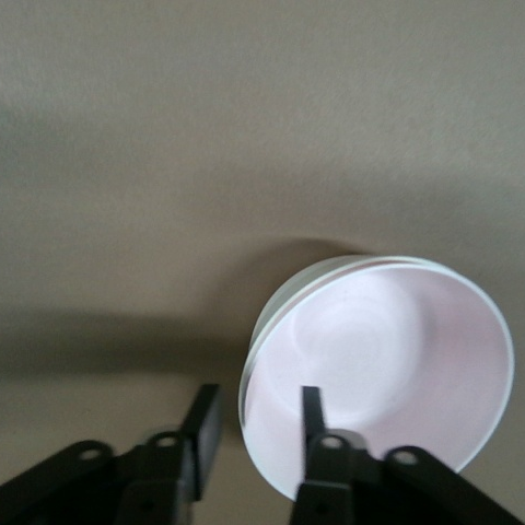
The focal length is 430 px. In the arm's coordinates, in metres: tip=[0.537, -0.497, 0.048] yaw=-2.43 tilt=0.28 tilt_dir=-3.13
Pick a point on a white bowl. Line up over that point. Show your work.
White bowl: at (404, 343)
Spot straight below the gripper: (257, 416)
Gap right in the picture ~ 0.079 m
Gap up in the picture ~ 0.009 m
Picture right, in the arm's axes = (cos(yaw), sin(yaw)) = (cos(-2.43), sin(-2.43)) = (-0.757, -0.653)
Picture up, in the arm's axes = (-sin(yaw), cos(yaw)) = (0.653, -0.757)
Move = gap right * picture right + gap up * picture up = 0.079 * (-0.757, -0.653) + 0.009 * (0.653, -0.757) = (-0.054, -0.058) m
New position = tip + move = (0.537, -0.497) + (-0.054, -0.058) = (0.483, -0.555) m
Distance to move = sqrt((-0.054)**2 + (-0.058)**2) = 0.079 m
Lined up already (within 0.02 m)? 0.079 >= 0.02, so no
